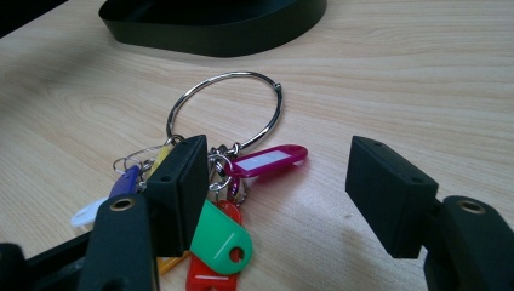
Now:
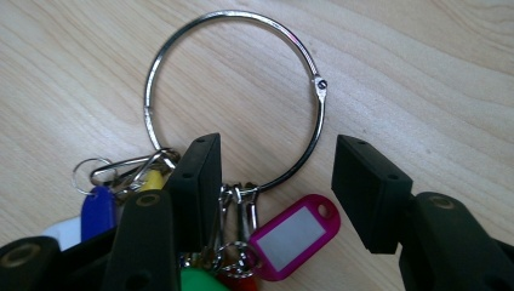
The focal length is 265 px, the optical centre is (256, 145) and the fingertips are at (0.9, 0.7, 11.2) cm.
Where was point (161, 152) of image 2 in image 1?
[172, 136]
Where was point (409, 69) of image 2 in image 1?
[337, 69]
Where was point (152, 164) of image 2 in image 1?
[166, 145]
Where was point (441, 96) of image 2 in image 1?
[365, 75]
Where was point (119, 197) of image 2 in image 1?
[142, 171]
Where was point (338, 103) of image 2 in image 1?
[292, 95]
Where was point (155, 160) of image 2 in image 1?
[169, 142]
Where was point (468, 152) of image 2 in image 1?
[401, 95]
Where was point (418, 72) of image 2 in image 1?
[344, 69]
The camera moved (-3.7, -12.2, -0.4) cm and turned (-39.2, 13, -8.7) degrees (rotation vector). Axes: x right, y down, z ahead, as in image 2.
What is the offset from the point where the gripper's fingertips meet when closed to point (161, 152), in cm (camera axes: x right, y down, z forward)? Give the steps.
In image 1: (172, 136)
Lens distortion: small
Corrected for the turn = (172, 136) rotated by (39.2, -13, 8.7) degrees = (70, -135)
Disparity in y = -135 − 152 = -287 px
Pixels from centre = -135 − 145 = -280 px
Depth = (focal length × move down − pixels from centre × move ahead) ÷ disparity = (265 × (-12.2) − (-280) × (-0.4)) ÷ (-287) = (-3233 − 112) ÷ (-287) = -3345 ÷ (-287) = 11.7 cm
Right of the camera = (x − centre x) × depth ÷ focal length = (161 − 256) × 11.7 ÷ 265 = -4.2 cm
Down from the camera = (y − centre y) × depth ÷ focal length = (152 − 145) × 11.7 ÷ 265 = 0.3 cm
Offset = (right, down, depth) − fingertips = (-4.2, 0.3, 11.7) − (0.9, 0.7, 11.2) = (-5.1, -0.4, 0.5) cm
Is that point where the fingertips would close? no
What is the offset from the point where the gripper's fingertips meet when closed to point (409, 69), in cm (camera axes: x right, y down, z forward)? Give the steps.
In image 1: (337, 69)
Lens distortion: small
Corrected for the turn = (337, 69) rotated by (39.2, -13, 8.7) degrees = (336, -194)
Disparity in y = -194 − 69 = -263 px
Pixels from centre = -194 − 145 = -339 px
Depth = (focal length × move down − pixels from centre × move ahead) ÷ disparity = (265 × (-12.2) − (-339) × (-0.4)) ÷ (-263) = (-3233 − 135.6) ÷ (-263) = -3368.6 ÷ (-263) = 12.8 cm
Right of the camera = (x − centre x) × depth ÷ focal length = (409 − 256) × 12.8 ÷ 265 = 7.4 cm
Down from the camera = (y − centre y) × depth ÷ focal length = (69 − 145) × 12.8 ÷ 265 = -3.7 cm
Offset = (right, down, depth) − fingertips = (7.4, -3.7, 12.8) − (0.9, 0.7, 11.2) = (6.5, -4.4, 1.6) cm
Is that point where the fingertips would close? no
